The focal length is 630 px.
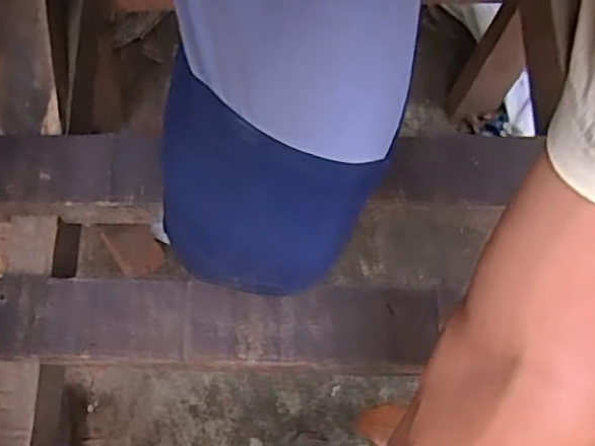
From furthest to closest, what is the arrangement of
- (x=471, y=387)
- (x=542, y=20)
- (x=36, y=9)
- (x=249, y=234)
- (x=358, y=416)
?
1. (x=358, y=416)
2. (x=542, y=20)
3. (x=36, y=9)
4. (x=249, y=234)
5. (x=471, y=387)

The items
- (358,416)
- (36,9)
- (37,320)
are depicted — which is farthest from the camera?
(358,416)

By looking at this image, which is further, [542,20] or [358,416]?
[358,416]

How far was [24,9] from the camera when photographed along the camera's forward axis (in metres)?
0.520

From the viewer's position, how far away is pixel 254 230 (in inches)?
14.86

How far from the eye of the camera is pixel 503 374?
0.248m

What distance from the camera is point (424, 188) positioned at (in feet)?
1.802

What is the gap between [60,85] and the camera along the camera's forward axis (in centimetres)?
53.8

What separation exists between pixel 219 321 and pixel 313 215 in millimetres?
132

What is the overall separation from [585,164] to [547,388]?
3.20 inches

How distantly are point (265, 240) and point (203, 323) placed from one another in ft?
0.396

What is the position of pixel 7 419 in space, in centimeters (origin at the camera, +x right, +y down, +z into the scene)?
(-22.5, 15.1, 44.5)

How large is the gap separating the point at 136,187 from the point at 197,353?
0.476 ft

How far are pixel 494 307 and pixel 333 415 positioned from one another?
22.34 inches

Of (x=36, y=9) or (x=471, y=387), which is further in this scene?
(x=36, y=9)

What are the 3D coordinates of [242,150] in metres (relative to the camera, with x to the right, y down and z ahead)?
(-0.035, -0.041, 0.380)

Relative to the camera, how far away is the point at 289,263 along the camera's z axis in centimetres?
38.6

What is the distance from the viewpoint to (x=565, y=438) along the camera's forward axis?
242 mm

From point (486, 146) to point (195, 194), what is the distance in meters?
0.267

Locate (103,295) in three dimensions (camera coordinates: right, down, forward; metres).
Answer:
(-0.150, 0.056, 0.465)

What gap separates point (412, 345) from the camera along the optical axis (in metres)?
0.475

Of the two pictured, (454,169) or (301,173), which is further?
(454,169)

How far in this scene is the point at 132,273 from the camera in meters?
0.787
